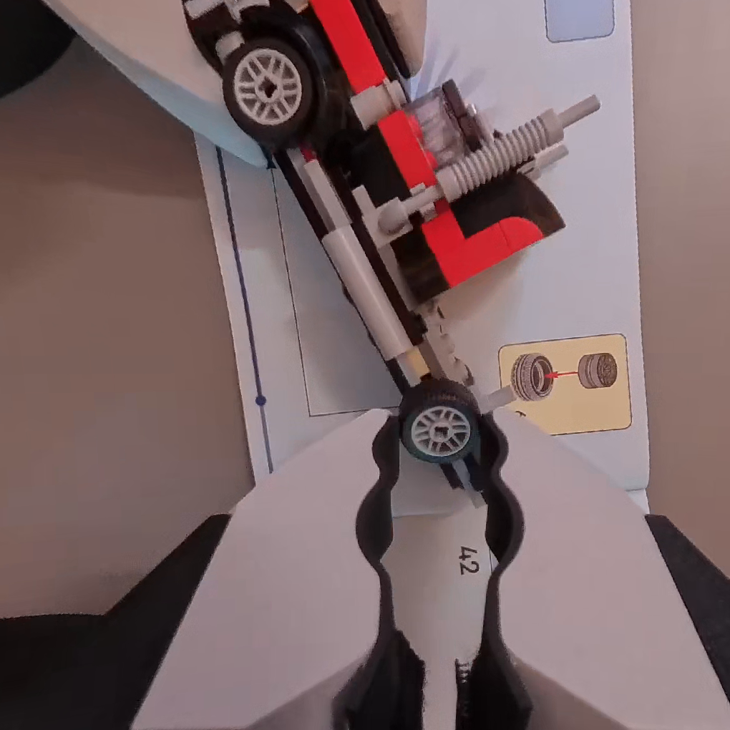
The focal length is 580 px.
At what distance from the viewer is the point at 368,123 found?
14.4 centimetres

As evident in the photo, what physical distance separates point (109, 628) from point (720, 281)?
180 millimetres

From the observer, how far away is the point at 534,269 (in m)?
0.176

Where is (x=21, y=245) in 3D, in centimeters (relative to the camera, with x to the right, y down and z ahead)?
(-10.0, -3.2, 19.8)

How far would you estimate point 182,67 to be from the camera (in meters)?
0.148

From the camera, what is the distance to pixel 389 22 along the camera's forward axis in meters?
0.152

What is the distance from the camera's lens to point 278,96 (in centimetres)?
14.2

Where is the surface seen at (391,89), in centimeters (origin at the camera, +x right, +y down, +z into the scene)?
(0.8, -6.0, 14.2)

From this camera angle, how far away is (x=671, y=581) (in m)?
0.073

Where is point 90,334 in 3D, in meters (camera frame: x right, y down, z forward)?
(-0.082, -0.007, 0.197)

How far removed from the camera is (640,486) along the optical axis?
0.175 m

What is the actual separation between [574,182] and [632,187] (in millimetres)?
17

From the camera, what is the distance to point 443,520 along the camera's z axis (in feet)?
0.604

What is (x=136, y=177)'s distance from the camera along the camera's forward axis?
19.2 cm
